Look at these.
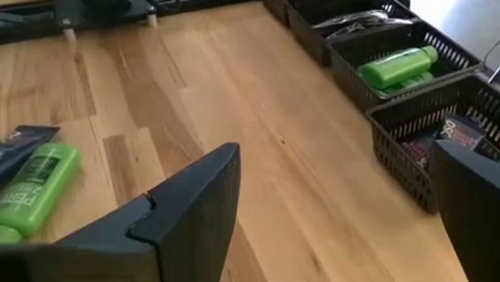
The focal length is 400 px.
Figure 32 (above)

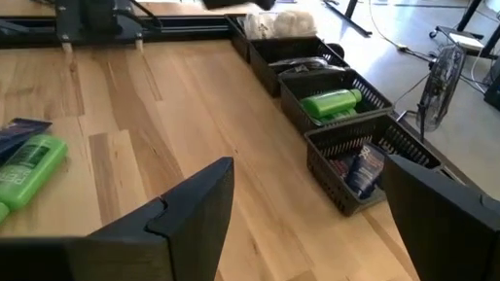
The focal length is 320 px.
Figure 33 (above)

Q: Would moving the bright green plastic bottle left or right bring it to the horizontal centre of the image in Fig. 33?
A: right
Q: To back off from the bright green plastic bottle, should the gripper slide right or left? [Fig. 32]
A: right
